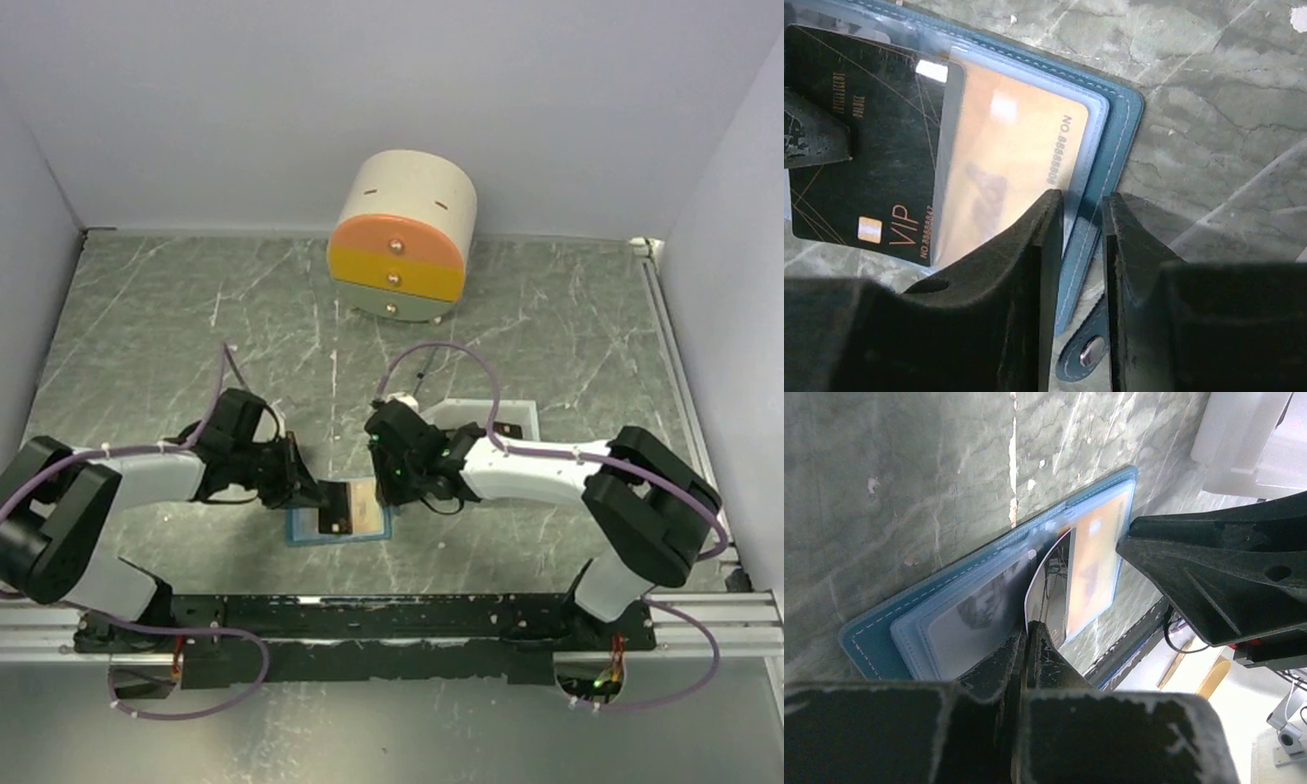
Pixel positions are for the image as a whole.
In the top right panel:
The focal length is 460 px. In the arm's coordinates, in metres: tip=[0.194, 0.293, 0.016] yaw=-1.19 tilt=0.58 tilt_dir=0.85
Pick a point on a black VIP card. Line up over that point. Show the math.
Black VIP card: at (859, 142)
Spot straight below the gripper: (1091, 197)
Offset right in the image ≈ -0.081 m
Offset up in the image ≈ 0.014 m
Image right, in the arm's axes = (cos(yaw), sin(yaw)) = (cos(-1.19), sin(-1.19)) = (0.372, -0.928)
Image up, in the arm's axes = (-sin(yaw), cos(yaw)) = (0.928, 0.372)
Move = offset right × image right + offset up × image up = -0.081 × (0.372, -0.928) + 0.014 × (0.928, 0.372) = (-0.017, 0.080) m
New position = tip + move = (0.194, 0.293) + (-0.017, 0.080) = (0.177, 0.373) m
Distance to move = √((-0.017)² + 0.080²) = 0.082 m
Lined up already (within 0.02 m)? 0.082 ≥ 0.02, so no
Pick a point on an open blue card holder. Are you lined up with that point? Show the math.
Open blue card holder: at (1117, 120)
Spot straight below the gripper: (1091, 197)
Offset right in the image ≈ 0.008 m
Offset up in the image ≈ 0.025 m
Image right, in the arm's axes = (cos(yaw), sin(yaw)) = (cos(-1.19), sin(-1.19)) = (0.372, -0.928)
Image up, in the arm's axes = (-sin(yaw), cos(yaw)) = (0.928, 0.372)
Move = offset right × image right + offset up × image up = 0.008 × (0.372, -0.928) + 0.025 × (0.928, 0.372) = (0.026, 0.002) m
New position = tip + move = (0.194, 0.293) + (0.026, 0.002) = (0.220, 0.295) m
Distance to move = √(0.026² + 0.002²) = 0.026 m
Lined up (within 0.02 m)? 0.026 ≥ 0.02, so no
